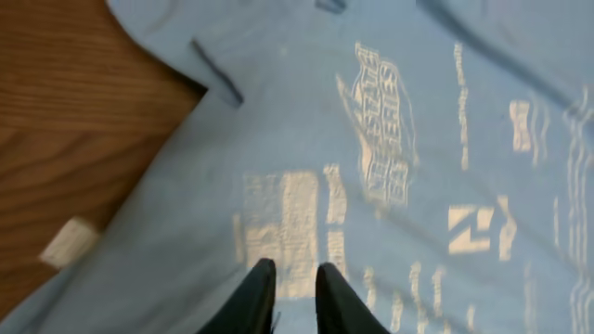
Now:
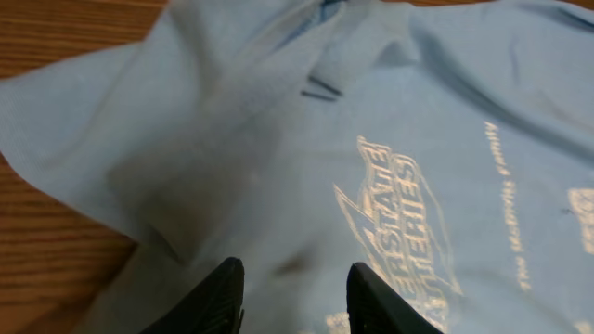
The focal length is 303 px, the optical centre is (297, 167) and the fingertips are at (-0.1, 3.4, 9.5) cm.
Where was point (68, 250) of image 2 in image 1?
[150, 102]
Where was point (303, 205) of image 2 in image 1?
[313, 88]
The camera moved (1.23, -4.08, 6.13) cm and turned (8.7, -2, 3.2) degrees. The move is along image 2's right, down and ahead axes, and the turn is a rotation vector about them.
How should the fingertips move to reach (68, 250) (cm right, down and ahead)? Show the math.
In image 1: (150, 102)
Lens distortion: small
Without the rotation = (150, 102) rotated by (-8.7, 2, -3.2) degrees = (163, 157)
Disparity in x = 163 − 68 = 95 px
Pixels from centre = 163 − 297 = -134 px
Depth = (focal length × move right − pixels from centre × move ahead) ÷ disparity = (303 × 1.23 − (-134) × 6.13) ÷ 95 = (372.69 − (-821.42)) ÷ 95 = 1194.11 ÷ 95 = 12.6 cm
Right of the camera ≈ -9.7 cm
Down from the camera ≈ 3.4 cm
From the fingertips = (right, down, depth) − fingertips = (-9.7, 3.4, 12.6) − (-0.1, 3.4, 9.5) = (-9.6, 0.0, 3.1) cm
If I closed now, would that point be between the fingertips? no
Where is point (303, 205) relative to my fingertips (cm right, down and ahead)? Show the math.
In image 1: (313, 88)
Lens distortion: small
Without the rotation = (313, 88) rotated by (-8.7, 2, -3.2) degrees = (320, 134)
Disparity in y = 134 − 205 = -71 px
Pixels from centre = 134 − 167 = -33 px
Depth = (focal length × move down − pixels from centre × move ahead) ÷ disparity = (303 × (-4.08) − (-33) × 6.13) ÷ (-71) = (-1236.24 − (-202.29)) ÷ (-71) = -1033.95 ÷ (-71) = 14.6 cm
Right of the camera = (x − centre x) × depth ÷ focal length = (303 − 297) × 14.6 ÷ 303 = 0.3 cm
Down from the camera = (y − centre y) × depth ÷ focal length = (205 − 167) × 14.6 ÷ 303 = 1.8 cm
From the fingertips = (right, down, depth) − fingertips = (0.3, 1.8, 14.6) − (-0.1, 3.4, 9.5) = (0.4, -1.6, 5.1) cm
If I closed now, would that point be between the fingertips? no
